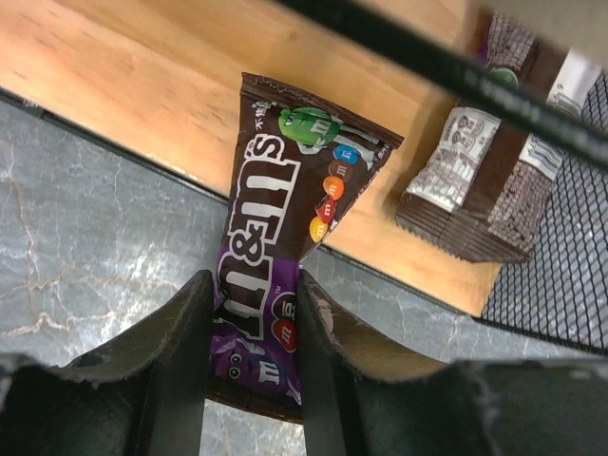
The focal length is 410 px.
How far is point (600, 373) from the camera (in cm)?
3.3
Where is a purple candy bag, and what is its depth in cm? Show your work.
Location: (313, 151)
Opposite edges: (218, 375), (325, 100)
Apparent span = √((325 - 218)² + (375 - 100)²) = 295 px
Real span ≈ 10.2 cm
Distance from the camera = focal length × real span / apparent span = 410 × 10.2 / 295 = 14.2 cm
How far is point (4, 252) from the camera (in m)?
0.18
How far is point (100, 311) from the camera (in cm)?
18.3
